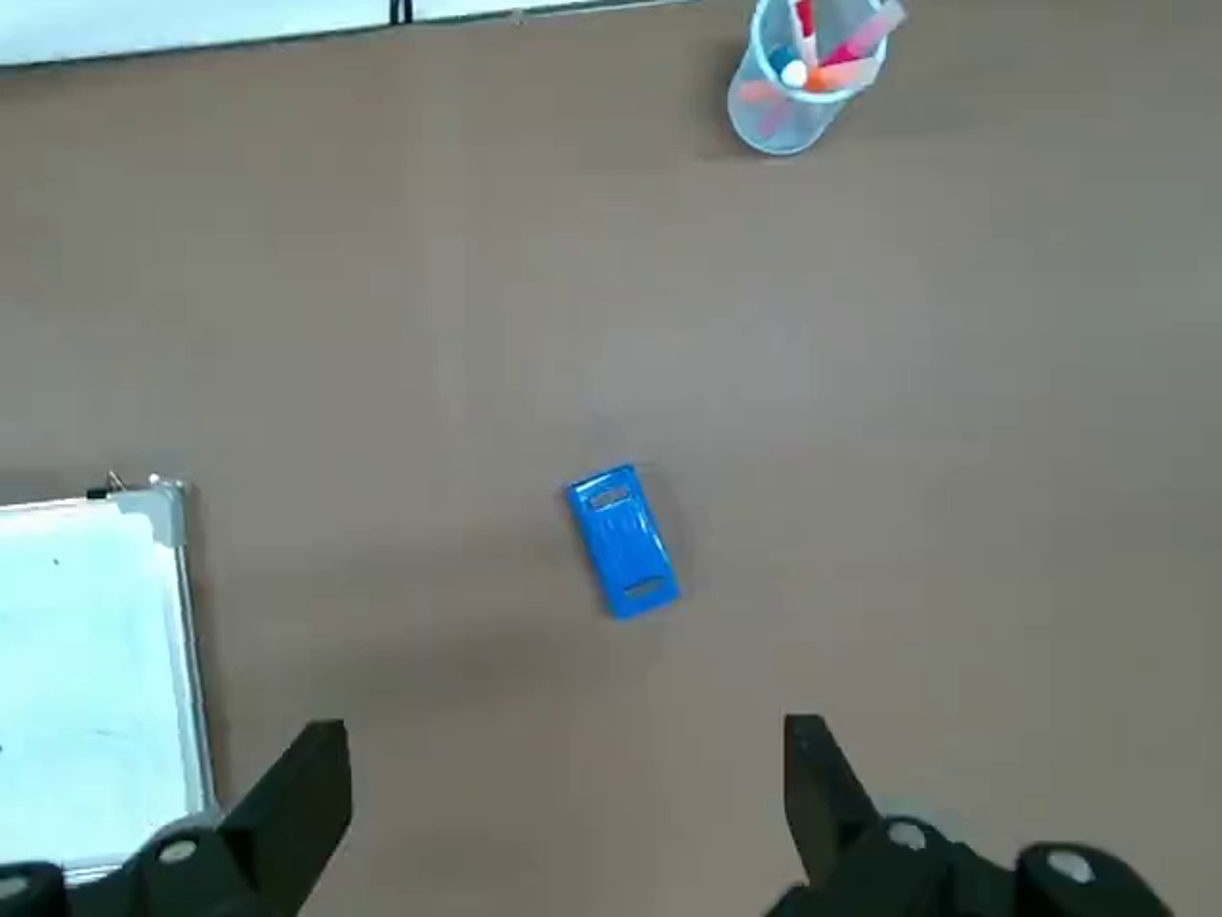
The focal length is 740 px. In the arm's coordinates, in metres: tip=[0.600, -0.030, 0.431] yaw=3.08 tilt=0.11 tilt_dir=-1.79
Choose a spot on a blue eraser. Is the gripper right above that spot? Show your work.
Blue eraser: pixel (608, 505)
Going straight down, the gripper lands at: (594, 535)
Error right in the image ≈ 0.010 m
Error up in the image ≈ 0.023 m
Image right, in the arm's axes = (cos(yaw), sin(yaw)) = (cos(3.08), sin(3.08)) = (-0.998, 0.062)
Image up, in the arm's axes = (-sin(yaw), cos(yaw)) = (-0.062, -0.998)
Move = error right * image right + error up * image up = 0.010 * (-0.998, 0.062) + 0.023 * (-0.062, -0.998) = (-0.011, -0.022) m
Target = tip + move = (0.600, -0.030) + (-0.011, -0.022) = (0.589, -0.052) m
Length of the move = sqrt((-0.011)^2 + (-0.022)^2) = 0.025 m
Lined up (within 0.02 m)? 0.025 >= 0.02, so no
